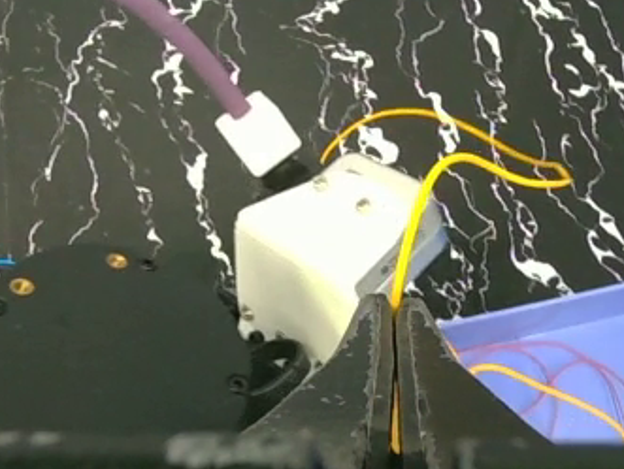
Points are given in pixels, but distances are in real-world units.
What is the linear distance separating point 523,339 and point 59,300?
0.352 meters

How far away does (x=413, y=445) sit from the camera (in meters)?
0.078

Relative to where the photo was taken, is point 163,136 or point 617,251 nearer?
point 617,251

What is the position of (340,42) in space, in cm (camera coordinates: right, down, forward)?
(2.2, -14.6, 55.9)

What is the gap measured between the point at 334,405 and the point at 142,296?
0.280ft

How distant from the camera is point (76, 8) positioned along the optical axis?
583 millimetres

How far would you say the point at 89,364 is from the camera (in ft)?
0.489

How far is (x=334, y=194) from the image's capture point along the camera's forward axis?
8.82 inches

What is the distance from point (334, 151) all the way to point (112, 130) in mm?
157

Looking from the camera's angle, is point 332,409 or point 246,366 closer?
point 332,409

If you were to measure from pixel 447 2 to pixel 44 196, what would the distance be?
0.329m

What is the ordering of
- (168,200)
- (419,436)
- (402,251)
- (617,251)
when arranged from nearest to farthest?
(419,436)
(402,251)
(617,251)
(168,200)

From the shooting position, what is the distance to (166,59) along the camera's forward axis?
1.835 ft

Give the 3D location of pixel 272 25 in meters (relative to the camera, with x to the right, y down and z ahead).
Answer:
(-0.029, -0.160, 0.568)

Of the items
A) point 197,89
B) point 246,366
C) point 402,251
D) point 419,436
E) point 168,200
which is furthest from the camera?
point 197,89

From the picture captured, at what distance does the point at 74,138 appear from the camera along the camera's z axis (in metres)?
0.535

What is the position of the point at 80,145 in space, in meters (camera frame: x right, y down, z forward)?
(-0.159, -0.062, 0.533)

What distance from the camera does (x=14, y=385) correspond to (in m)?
0.139

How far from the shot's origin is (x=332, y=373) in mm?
103

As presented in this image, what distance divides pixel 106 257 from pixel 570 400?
345 millimetres

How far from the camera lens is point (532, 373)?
0.444 meters

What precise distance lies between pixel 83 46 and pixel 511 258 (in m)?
0.350

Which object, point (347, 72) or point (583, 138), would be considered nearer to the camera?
point (583, 138)
